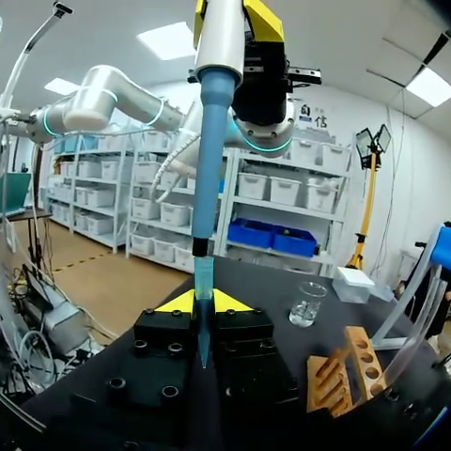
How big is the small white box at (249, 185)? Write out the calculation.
Real span ≈ 24.4 cm
Opposite edges: (239, 183), (264, 188)
Apparent span = √((264 - 239)² + (188 - 183)²) = 25 px
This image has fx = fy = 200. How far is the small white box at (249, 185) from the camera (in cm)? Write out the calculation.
Depth = focal length · real span / apparent span = 200 · 24.4 / 25 = 195.2 cm
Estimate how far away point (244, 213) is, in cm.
238.0
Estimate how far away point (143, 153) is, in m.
2.53
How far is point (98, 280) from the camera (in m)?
1.70
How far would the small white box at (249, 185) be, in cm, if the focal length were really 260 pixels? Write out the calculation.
Depth = focal length · real span / apparent span = 260 · 24.4 / 25 = 253.8 cm
